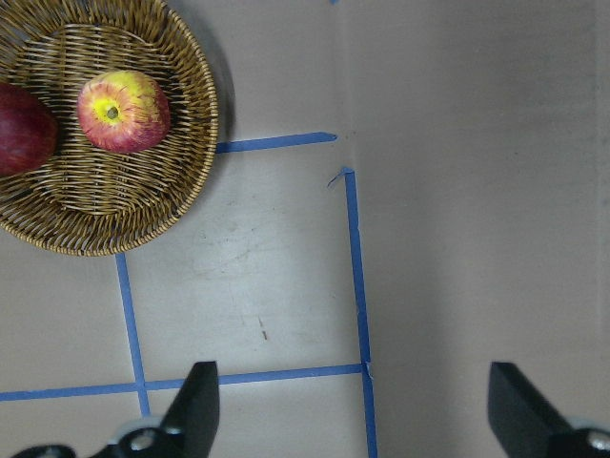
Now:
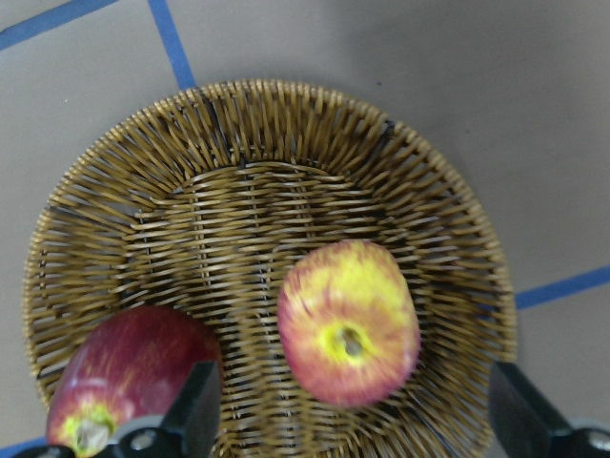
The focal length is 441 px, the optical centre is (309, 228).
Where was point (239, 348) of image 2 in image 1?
[74, 137]
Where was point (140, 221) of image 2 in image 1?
[28, 45]
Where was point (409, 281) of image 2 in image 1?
[182, 117]
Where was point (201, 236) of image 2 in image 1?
[64, 62]
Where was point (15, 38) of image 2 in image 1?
out of view
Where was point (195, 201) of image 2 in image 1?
[64, 40]
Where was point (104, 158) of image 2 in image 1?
out of view
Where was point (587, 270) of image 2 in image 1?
[287, 134]
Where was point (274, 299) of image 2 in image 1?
hidden
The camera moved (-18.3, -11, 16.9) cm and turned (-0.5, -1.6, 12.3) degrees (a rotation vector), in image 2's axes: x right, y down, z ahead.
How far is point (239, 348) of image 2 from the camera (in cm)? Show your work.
Same point in image 1: (74, 137)
Lens distortion: small
With the camera's turn undone = (74, 137) rotated by (0.5, 1.6, -12.3) degrees = (75, 185)
Shift in x = 75 - 239 = -164 px
Pixels from centre = 75 - 309 = -234 px
Depth = (focal length * move right - pixels from centre * move ahead) / shift = (441 * (-18.3) - (-234) * 16.9) / (-164) = (-8070.3 - (-3954.6)) / (-164) = -4115.7 / (-164) = 25.1 cm
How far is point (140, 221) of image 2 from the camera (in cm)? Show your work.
Same point in image 1: (28, 45)
Lens distortion: small
With the camera's turn undone = (28, 45) rotated by (0.5, 1.6, -12.3) degrees = (12, 106)
Shift in x = 12 - 140 = -128 px
Pixels from centre = 12 - 309 = -297 px
Depth = (focal length * move right - pixels from centre * move ahead) / shift = (441 * (-18.3) - (-297) * 16.9) / (-128) = (-8070.3 - (-5019.3)) / (-128) = -3051 / (-128) = 23.8 cm
